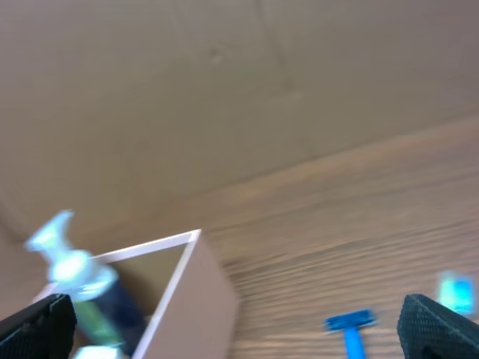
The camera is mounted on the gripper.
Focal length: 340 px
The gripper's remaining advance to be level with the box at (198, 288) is 0.17 m.
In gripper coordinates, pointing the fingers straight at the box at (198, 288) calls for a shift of 0.03 m to the left and 0.14 m down.
